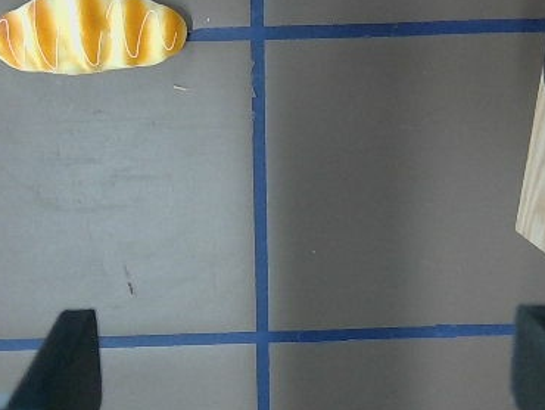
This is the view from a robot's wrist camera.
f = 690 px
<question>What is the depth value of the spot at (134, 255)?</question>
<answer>53.6 cm</answer>
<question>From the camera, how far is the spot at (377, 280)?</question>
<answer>54.9 cm</answer>
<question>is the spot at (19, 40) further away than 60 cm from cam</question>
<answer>No</answer>
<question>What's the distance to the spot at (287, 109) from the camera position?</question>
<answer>50.8 cm</answer>
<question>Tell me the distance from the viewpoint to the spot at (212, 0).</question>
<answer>48.4 cm</answer>
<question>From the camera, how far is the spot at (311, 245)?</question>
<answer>53.9 cm</answer>
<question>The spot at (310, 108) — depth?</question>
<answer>50.8 cm</answer>
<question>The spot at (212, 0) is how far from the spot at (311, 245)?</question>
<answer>19.9 cm</answer>
